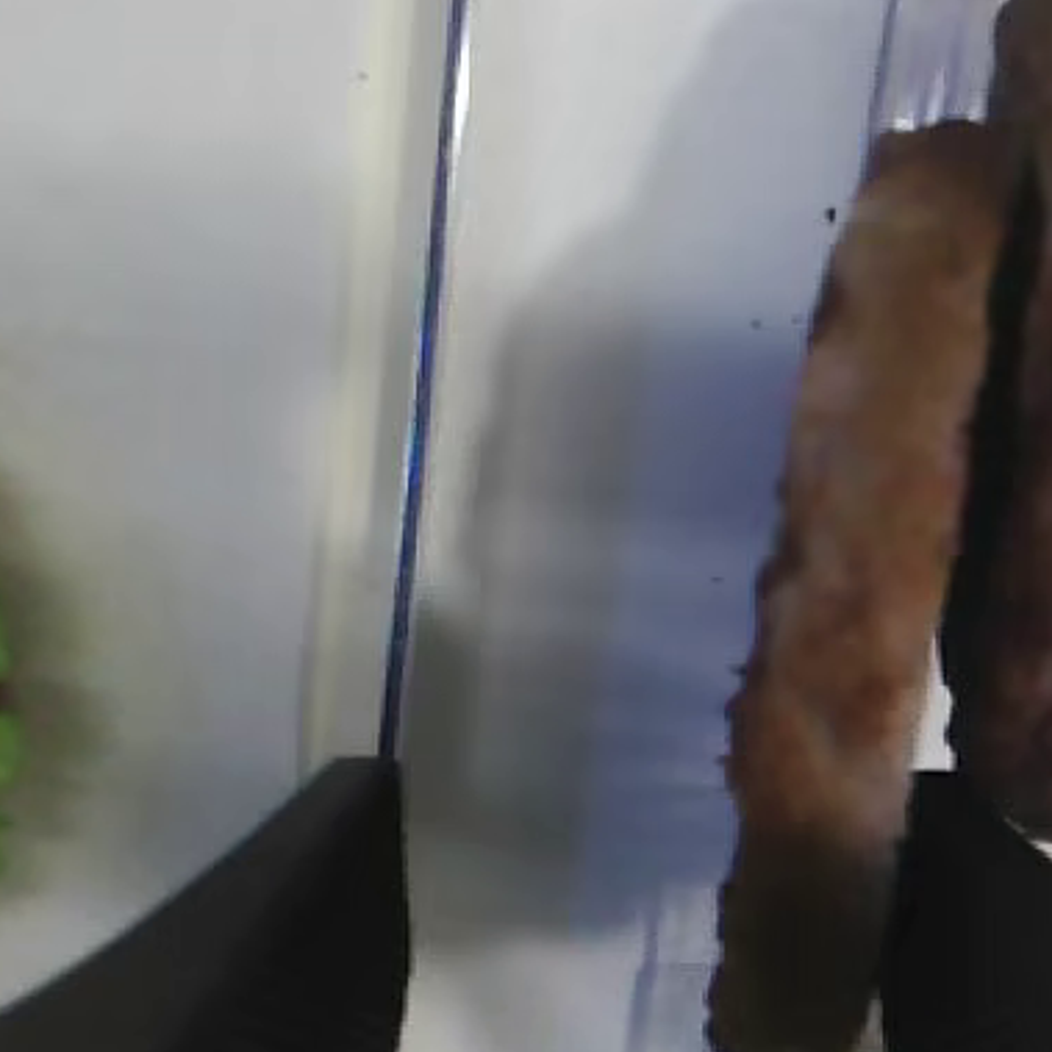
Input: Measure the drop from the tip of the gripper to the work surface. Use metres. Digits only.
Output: 0.074
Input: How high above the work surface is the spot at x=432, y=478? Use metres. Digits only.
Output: 0.000
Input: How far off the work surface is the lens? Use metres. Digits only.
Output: 0.188
